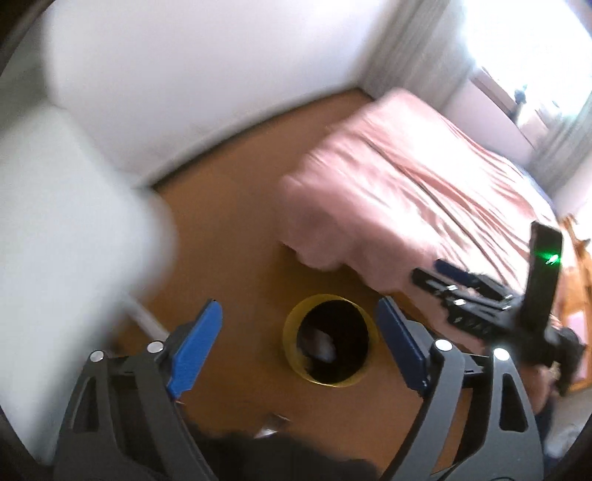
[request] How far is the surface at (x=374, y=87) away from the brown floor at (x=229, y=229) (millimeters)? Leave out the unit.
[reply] 2497
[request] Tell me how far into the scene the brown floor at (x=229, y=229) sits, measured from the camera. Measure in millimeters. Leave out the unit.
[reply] 864
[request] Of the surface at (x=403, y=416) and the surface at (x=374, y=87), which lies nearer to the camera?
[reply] surface at (x=403, y=416)
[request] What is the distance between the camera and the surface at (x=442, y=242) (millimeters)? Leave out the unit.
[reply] 563
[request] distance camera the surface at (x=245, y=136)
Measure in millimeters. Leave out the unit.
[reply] 1178
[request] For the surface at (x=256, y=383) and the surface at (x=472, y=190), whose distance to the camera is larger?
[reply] surface at (x=472, y=190)
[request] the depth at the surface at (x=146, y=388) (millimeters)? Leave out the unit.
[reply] 48
